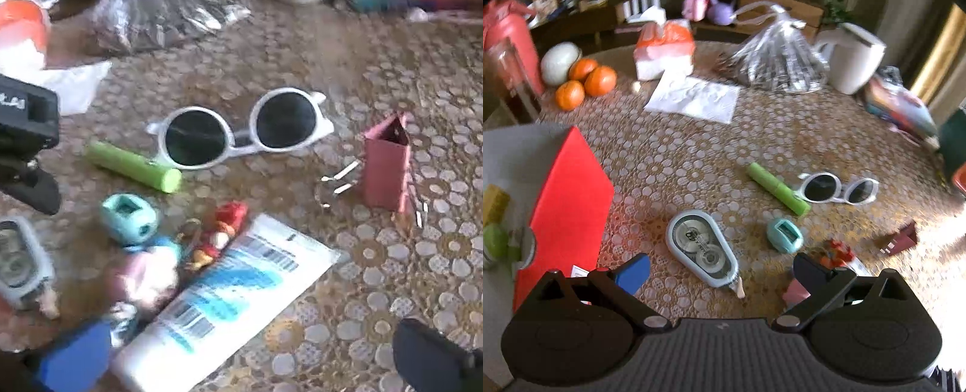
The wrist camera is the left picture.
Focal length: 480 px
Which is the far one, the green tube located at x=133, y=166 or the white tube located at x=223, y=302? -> the green tube
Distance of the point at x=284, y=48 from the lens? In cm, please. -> 43.1 centimetres
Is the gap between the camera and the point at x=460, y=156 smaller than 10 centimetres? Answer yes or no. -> no
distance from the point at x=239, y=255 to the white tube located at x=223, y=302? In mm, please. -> 31 millimetres
